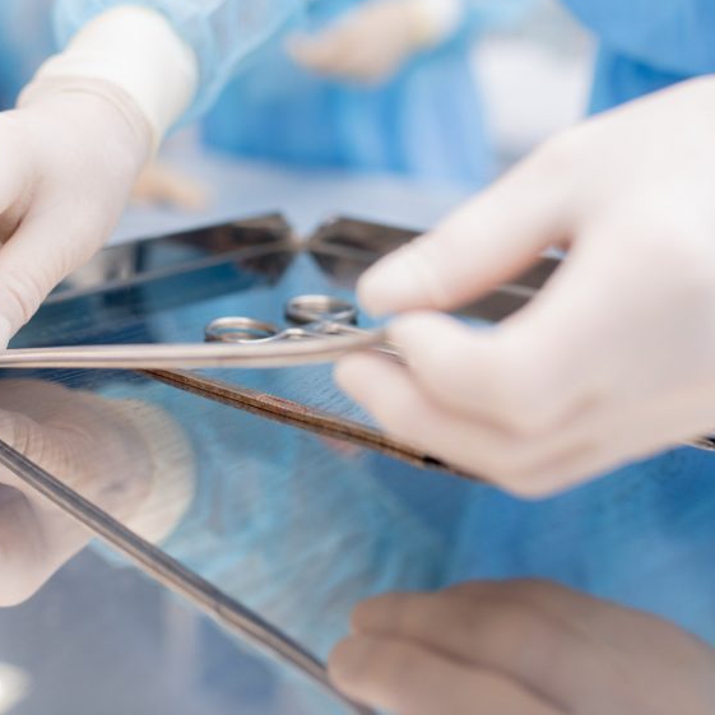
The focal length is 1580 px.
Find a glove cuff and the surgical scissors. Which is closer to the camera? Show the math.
Glove cuff: pixel (130, 64), depth ≈ 71.3 cm
Surgical scissors: pixel (198, 356), depth ≈ 51.8 cm
Depths: 51.8 < 71.3
Answer: surgical scissors
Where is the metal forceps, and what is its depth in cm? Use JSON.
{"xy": [91, 515], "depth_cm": 50.3}
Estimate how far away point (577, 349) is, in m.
0.446
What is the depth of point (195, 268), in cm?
76.3
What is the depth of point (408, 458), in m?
0.542
